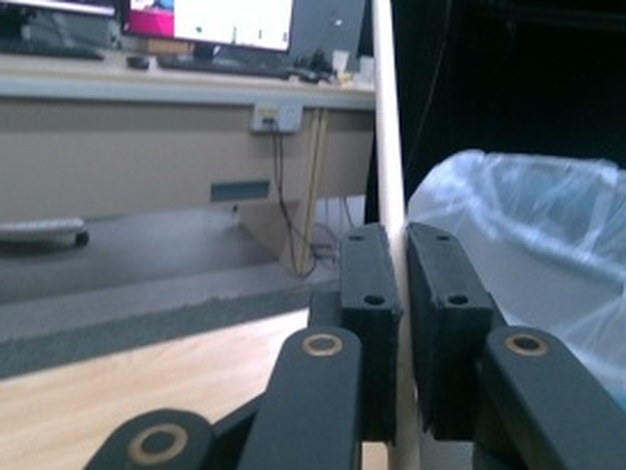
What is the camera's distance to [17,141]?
4.372 feet

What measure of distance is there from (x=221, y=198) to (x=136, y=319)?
0.47 m

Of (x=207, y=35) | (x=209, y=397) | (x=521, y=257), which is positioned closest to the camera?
(x=521, y=257)

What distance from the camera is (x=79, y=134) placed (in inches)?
54.94

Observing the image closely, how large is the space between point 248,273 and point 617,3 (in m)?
1.46

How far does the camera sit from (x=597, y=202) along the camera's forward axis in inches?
14.92

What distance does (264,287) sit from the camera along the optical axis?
1883 mm

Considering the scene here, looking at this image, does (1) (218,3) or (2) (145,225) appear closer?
(1) (218,3)

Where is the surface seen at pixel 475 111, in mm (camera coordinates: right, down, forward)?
(515, -391, 1545)

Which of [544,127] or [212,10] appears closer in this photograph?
[544,127]

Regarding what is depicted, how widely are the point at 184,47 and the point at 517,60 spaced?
3.704ft

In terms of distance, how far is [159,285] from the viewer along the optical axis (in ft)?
5.96

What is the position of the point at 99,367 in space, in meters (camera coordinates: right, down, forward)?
(-0.215, 0.135, 0.517)

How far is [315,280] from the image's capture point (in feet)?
6.47

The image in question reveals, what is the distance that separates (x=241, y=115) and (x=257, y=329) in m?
1.12

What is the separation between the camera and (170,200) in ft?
5.28

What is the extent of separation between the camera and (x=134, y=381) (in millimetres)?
504

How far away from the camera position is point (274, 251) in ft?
6.94

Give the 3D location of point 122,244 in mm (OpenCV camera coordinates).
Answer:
(-768, 38, 2068)

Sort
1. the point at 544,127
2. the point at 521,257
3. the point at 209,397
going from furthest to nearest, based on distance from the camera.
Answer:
1. the point at 544,127
2. the point at 209,397
3. the point at 521,257

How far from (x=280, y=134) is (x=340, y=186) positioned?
0.34 meters

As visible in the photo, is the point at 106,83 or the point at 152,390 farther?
the point at 106,83

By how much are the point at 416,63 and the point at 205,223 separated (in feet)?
4.20
